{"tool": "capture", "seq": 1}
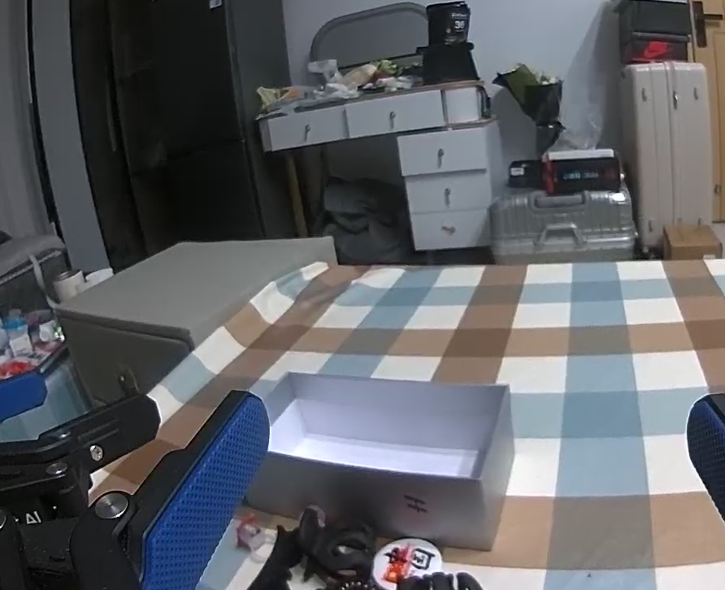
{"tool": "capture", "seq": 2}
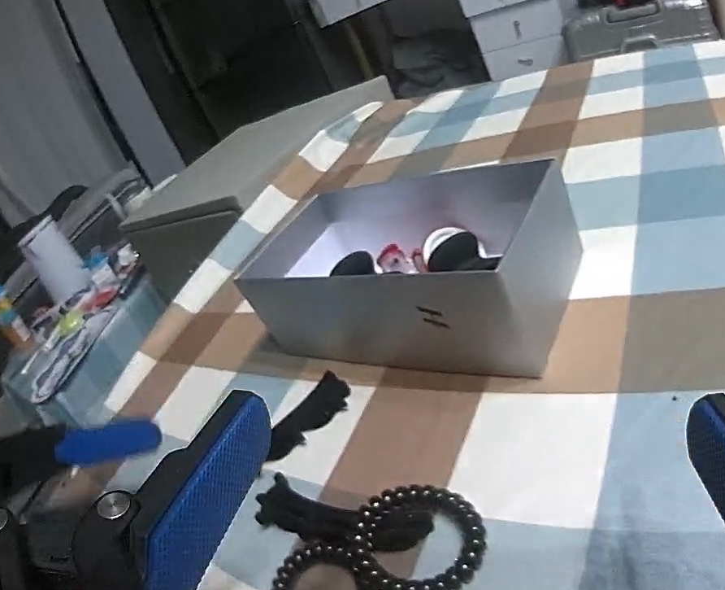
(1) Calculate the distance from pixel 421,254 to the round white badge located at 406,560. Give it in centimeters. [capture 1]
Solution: roughly 181 cm
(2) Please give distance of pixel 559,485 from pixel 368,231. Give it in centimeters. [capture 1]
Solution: roughly 187 cm
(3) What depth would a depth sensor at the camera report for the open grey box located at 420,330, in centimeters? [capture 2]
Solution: roughly 23 cm
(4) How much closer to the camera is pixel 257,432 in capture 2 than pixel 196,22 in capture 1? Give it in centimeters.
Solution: 180 cm
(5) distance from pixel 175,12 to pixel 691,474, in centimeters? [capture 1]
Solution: roughly 244 cm
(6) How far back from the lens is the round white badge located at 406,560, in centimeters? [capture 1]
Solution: roughly 27 cm
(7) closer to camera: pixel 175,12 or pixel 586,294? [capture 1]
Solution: pixel 586,294
